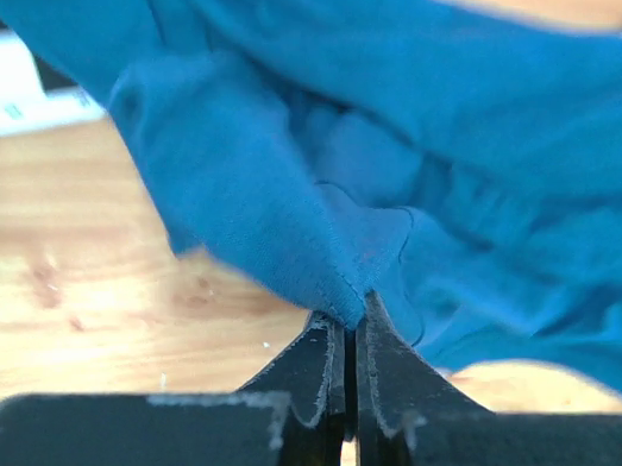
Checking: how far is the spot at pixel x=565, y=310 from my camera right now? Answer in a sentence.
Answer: The spot at pixel x=565, y=310 is at a depth of 340 mm.
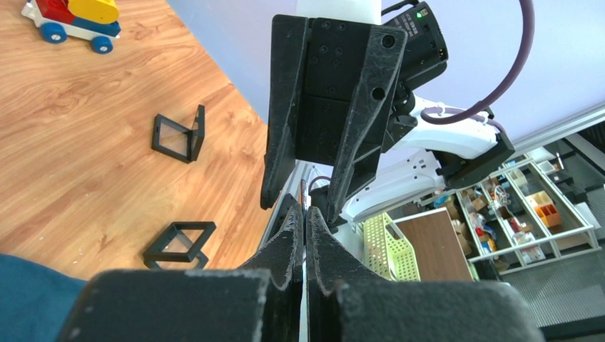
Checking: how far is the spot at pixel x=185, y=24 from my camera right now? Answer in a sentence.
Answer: The spot at pixel x=185, y=24 is at a depth of 712 mm.
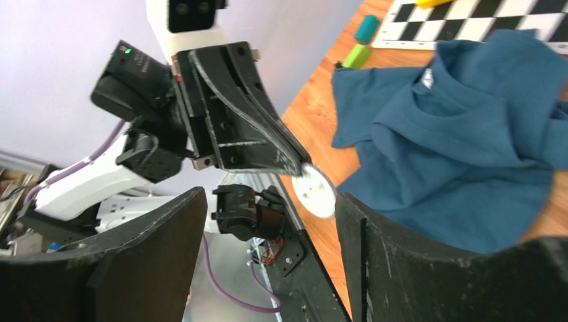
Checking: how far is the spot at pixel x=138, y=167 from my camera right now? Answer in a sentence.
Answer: The spot at pixel x=138, y=167 is at a depth of 349 mm.
